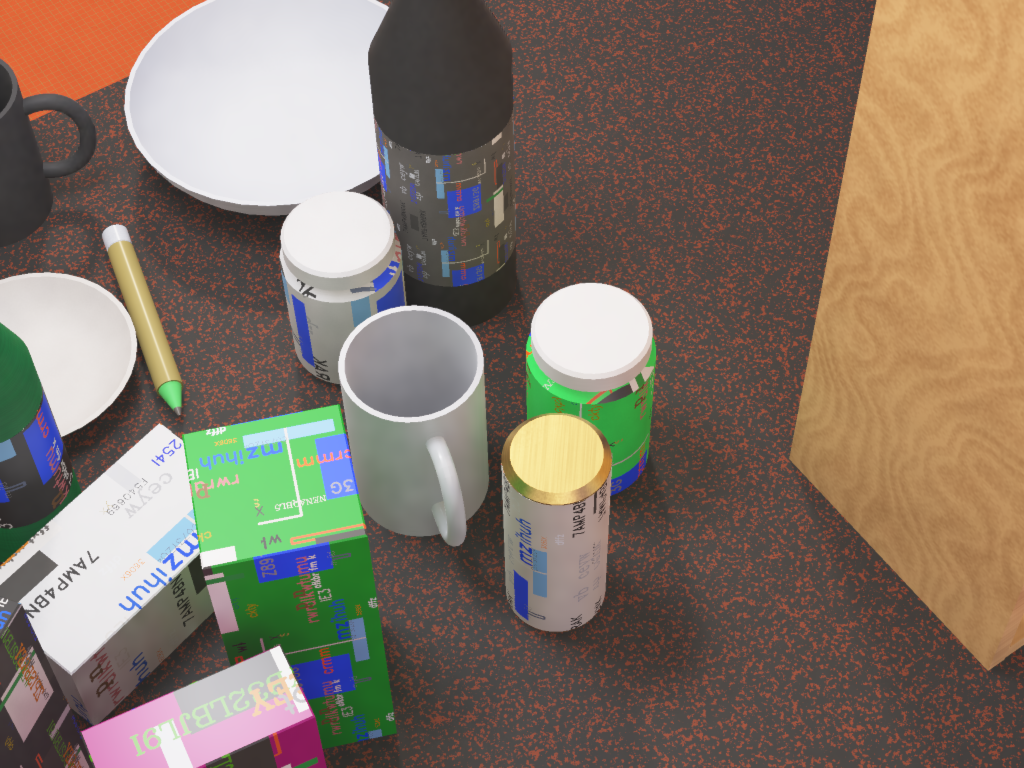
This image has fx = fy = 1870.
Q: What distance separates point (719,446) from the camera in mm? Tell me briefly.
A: Point (719,446) appears at a camera distance of 1056 millimeters.
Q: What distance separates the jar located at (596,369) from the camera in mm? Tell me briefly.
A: The jar located at (596,369) appears at a camera distance of 944 millimeters.
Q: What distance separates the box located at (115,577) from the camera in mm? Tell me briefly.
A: The box located at (115,577) appears at a camera distance of 943 millimeters.
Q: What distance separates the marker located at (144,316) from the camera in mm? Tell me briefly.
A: The marker located at (144,316) appears at a camera distance of 1097 millimeters.
